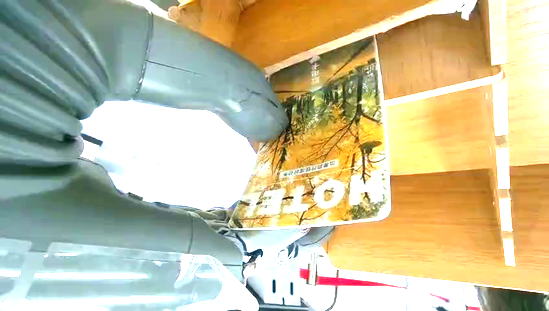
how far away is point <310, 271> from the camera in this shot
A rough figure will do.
136 centimeters

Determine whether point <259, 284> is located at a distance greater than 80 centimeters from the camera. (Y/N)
Y

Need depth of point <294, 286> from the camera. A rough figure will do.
112 centimeters

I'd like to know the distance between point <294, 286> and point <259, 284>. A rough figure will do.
19 centimeters

